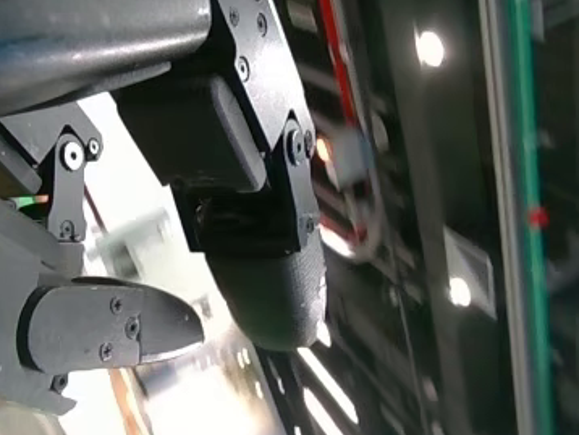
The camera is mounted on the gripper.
Which is nearest the camera out of point (181, 427) and point (267, 86)? Answer: Point (267, 86)
closer to camera: point (424, 41) or point (443, 345)? Answer: Point (424, 41)
In this photo, does point (371, 198) lie less than 10m from the point the shot was taken from? Answer: Yes
